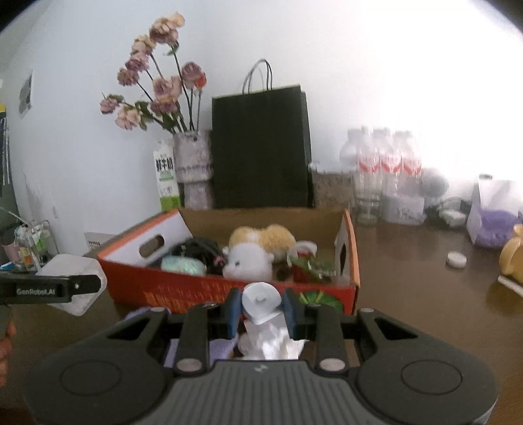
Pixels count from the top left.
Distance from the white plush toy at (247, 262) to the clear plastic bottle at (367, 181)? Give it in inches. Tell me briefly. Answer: Close to 16.5 inches.
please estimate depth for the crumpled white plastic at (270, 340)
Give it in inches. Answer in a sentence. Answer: The crumpled white plastic at (270, 340) sits about 7.6 inches away.
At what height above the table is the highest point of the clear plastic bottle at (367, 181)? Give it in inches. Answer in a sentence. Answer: It reaches 6.9 inches.
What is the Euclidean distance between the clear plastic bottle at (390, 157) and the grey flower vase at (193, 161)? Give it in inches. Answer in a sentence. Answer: That's roughly 21.2 inches.
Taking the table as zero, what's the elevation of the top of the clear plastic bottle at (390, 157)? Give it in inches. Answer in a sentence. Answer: It reaches 7.8 inches.
